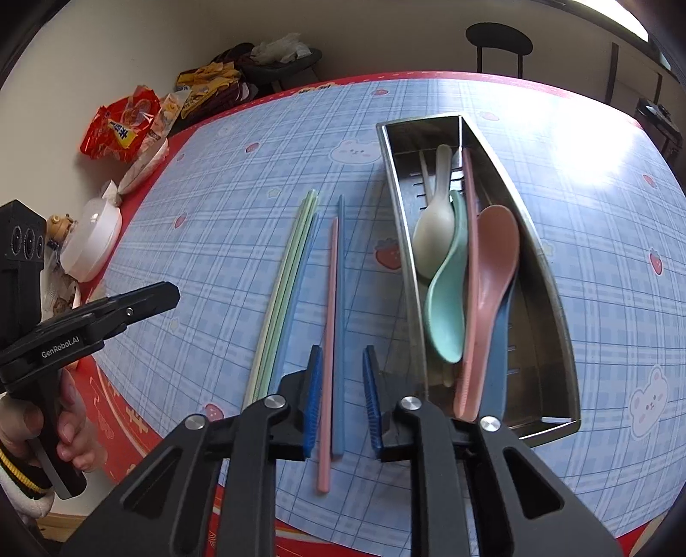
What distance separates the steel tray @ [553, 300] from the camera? 0.117 m
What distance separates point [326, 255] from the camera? 0.227 m
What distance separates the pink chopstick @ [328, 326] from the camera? 0.194 m
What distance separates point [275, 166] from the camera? 0.315 m
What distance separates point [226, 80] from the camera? 0.652 m
